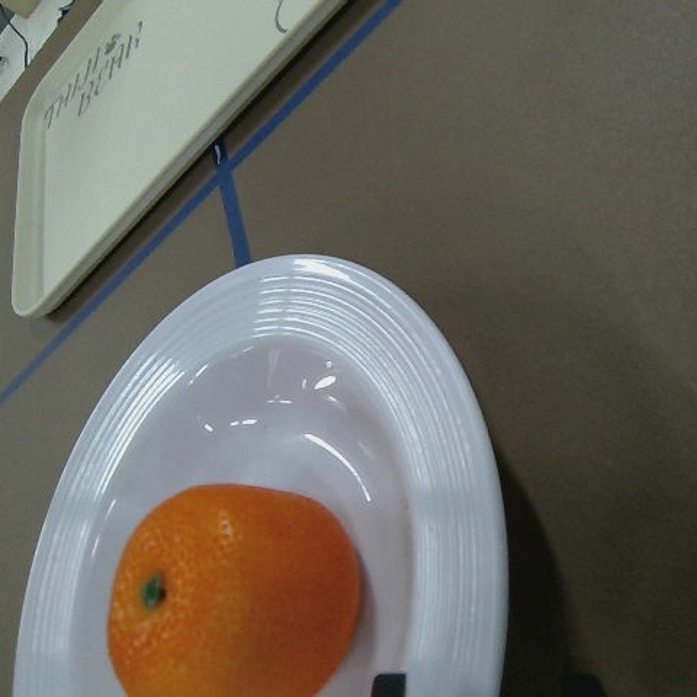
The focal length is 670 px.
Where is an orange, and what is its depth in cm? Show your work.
Pixel: (234, 601)
Opposite edges: (113, 590), (359, 590)
Size in the image = 359 - 113 = 246 px
Actual size ≈ 6.8 cm
Distance = focal length * actual size / size in the image = 670 * 6.8 / 246 = 18.5 cm
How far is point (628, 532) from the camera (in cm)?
17.6
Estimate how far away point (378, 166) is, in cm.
28.6
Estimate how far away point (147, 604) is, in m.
0.174
